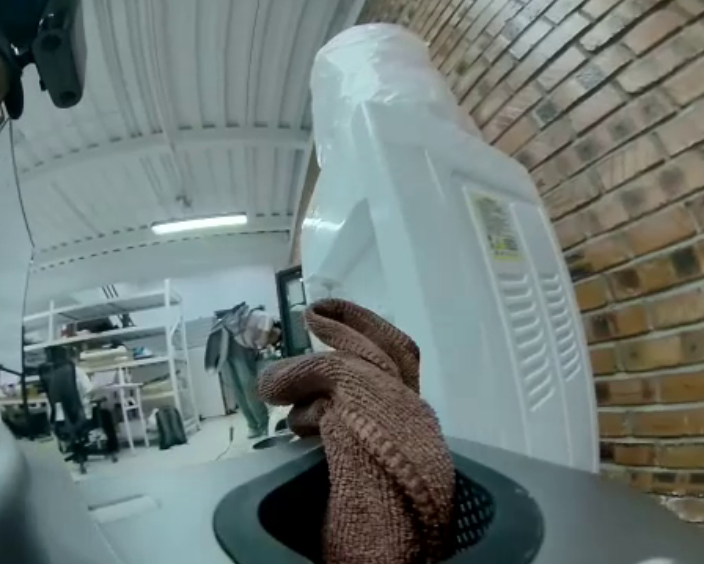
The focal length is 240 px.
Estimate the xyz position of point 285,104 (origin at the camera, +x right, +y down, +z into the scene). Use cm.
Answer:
(-67.5, -172.9, 206.0)

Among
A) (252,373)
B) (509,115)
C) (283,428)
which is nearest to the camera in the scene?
(509,115)

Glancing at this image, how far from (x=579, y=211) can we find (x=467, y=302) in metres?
0.389

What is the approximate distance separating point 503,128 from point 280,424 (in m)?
1.616

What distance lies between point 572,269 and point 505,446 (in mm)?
389

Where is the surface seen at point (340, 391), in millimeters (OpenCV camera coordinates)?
(-5, 39, 78)

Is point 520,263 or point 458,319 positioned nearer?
point 458,319

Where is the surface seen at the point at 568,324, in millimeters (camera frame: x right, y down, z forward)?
(248, 42, 205)

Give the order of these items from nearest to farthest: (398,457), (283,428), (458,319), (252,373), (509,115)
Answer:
1. (398,457)
2. (458,319)
3. (509,115)
4. (283,428)
5. (252,373)

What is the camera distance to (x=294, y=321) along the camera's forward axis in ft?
3.284

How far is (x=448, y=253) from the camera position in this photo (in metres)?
0.159

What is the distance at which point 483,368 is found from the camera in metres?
0.137

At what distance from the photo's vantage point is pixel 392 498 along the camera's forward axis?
2.12 inches

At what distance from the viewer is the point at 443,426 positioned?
116 millimetres

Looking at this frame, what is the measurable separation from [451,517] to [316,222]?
1.052 feet

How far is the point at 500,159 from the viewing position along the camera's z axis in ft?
0.834

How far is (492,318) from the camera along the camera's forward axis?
15.6cm

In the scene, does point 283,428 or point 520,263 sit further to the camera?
point 283,428

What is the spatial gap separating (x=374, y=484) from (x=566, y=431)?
0.246m

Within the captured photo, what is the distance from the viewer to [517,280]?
186 millimetres

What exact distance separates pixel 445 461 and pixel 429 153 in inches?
8.71

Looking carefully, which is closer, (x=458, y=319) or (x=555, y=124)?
(x=458, y=319)

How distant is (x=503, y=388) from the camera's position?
5.45 inches
